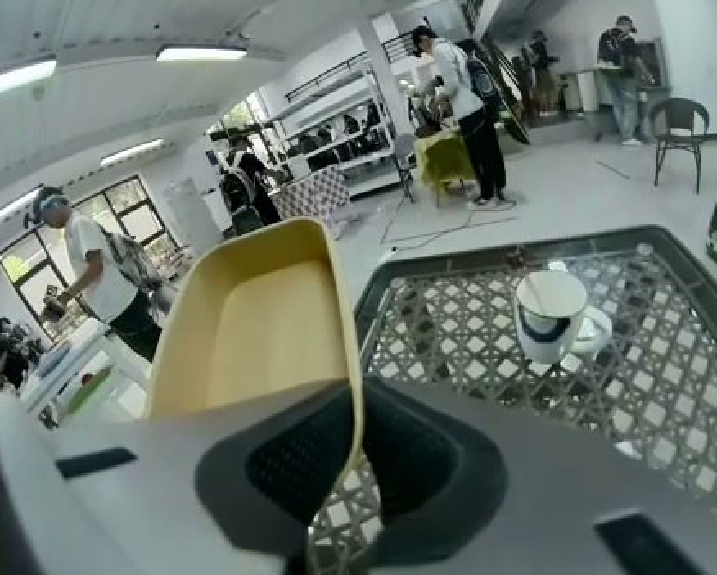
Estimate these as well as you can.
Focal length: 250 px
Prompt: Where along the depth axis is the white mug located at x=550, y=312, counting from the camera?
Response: 21 cm

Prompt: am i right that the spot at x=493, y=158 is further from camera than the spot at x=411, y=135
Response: no

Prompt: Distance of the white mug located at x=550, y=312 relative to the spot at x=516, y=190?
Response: 247 cm

